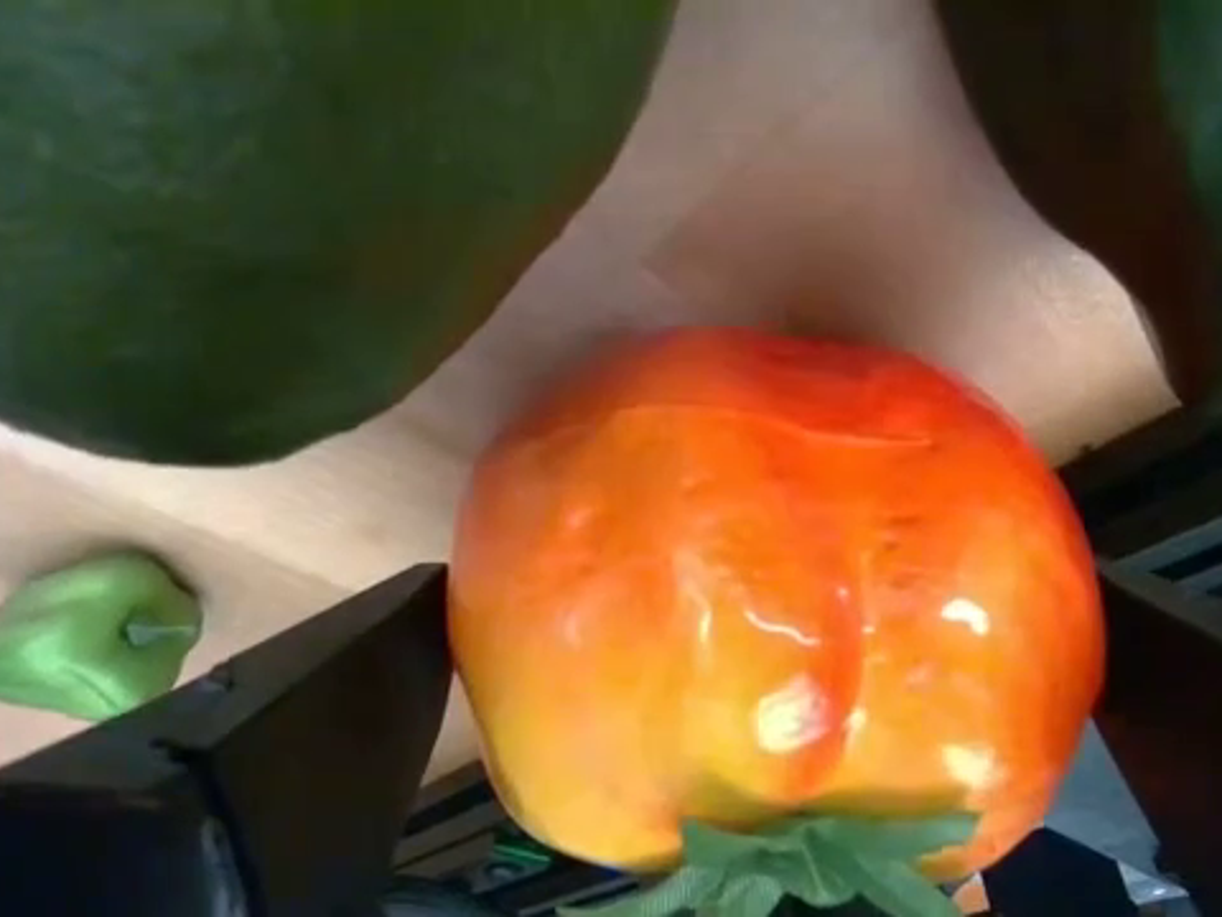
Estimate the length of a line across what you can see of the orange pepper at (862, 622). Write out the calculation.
Real span ≈ 6.9 cm
Opposite edges: (451, 622), (1101, 622)
Span in the image = 1101 - 451 = 650 px
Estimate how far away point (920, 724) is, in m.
0.078
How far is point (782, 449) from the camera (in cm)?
7.9
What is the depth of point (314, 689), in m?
0.073
